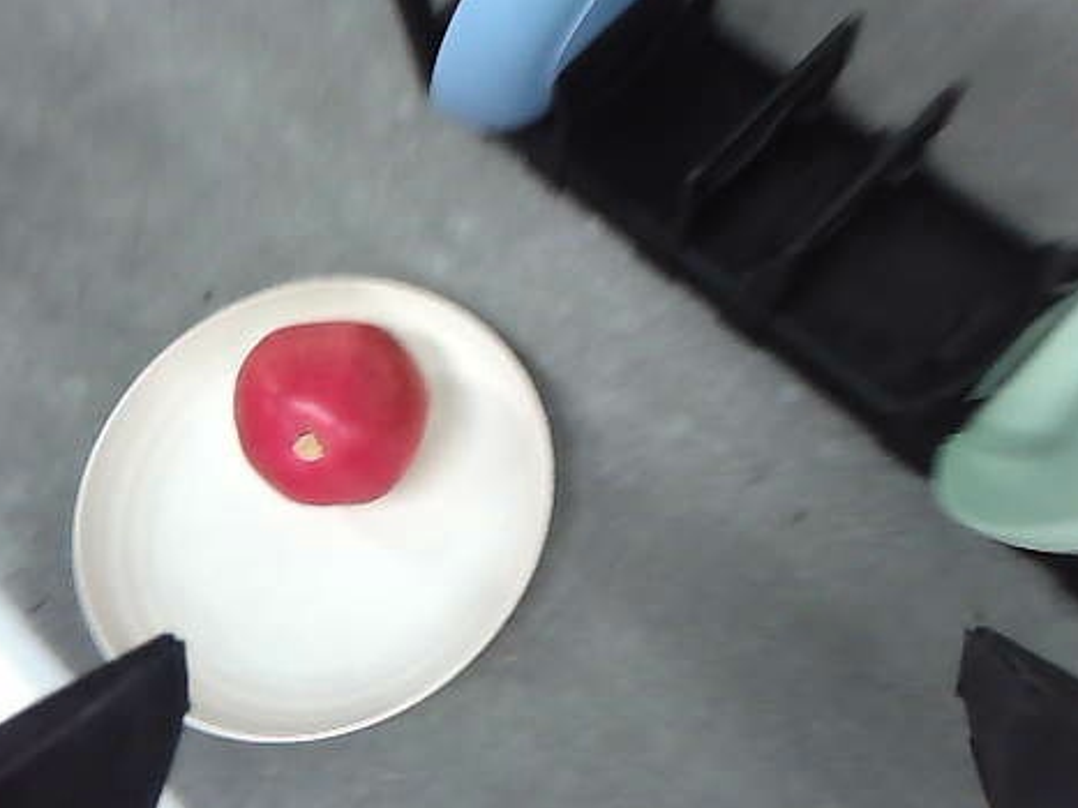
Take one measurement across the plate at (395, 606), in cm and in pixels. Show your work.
True span: about 19.6 cm
Edges: (161, 353), (469, 662)
Apparent span = sqrt((469 - 161)^2 + (662 - 353)^2) = 436 px
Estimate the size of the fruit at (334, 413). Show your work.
True span: about 7.4 cm
Edges: (234, 413), (425, 413)
Apparent span = 425 - 234 = 191 px
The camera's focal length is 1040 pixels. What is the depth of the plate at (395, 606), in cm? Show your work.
Distance from the camera = focal length * true span / apparent span = 1040 * 19.6 / 436 = 46.8 cm
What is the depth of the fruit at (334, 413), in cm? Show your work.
Distance from the camera = focal length * true span / apparent span = 1040 * 7.4 / 191 = 40.3 cm
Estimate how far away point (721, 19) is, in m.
0.540
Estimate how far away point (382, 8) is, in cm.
56.2
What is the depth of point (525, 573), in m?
0.433
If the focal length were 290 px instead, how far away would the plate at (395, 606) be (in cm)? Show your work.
Distance from the camera = focal length * true span / apparent span = 290 * 19.6 / 436 = 13.0 cm
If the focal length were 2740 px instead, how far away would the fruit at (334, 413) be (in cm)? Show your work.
Distance from the camera = focal length * true span / apparent span = 2740 * 7.4 / 191 = 106.2 cm
